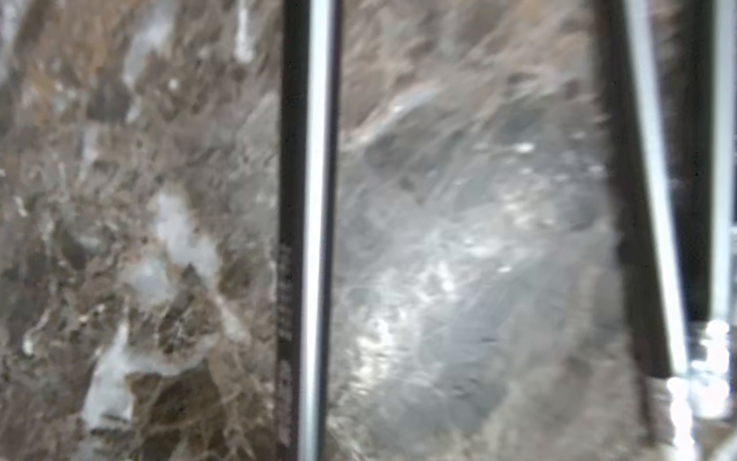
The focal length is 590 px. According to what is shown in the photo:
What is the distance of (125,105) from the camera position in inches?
3.80

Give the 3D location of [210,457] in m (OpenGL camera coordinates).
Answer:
(-0.031, -0.041, -0.107)

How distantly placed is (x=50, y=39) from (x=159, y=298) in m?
0.042

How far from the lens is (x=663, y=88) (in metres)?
0.117

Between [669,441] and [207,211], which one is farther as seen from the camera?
[669,441]

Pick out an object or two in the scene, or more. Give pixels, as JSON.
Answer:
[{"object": "black pencil", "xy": [308, 177]}]

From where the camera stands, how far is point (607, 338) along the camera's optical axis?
4.82 inches

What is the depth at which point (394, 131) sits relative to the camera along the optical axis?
107 mm

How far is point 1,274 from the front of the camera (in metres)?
0.095

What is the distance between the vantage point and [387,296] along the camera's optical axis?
11.0cm

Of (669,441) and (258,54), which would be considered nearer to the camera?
(258,54)

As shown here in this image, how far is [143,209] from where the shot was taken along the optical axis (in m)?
0.099

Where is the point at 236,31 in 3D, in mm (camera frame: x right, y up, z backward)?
(-22, 29, -99)

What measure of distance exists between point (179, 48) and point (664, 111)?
3.37 inches

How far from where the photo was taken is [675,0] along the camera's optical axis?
116 mm

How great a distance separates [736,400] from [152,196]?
0.125 metres

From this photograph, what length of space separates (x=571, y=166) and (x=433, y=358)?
0.134 ft
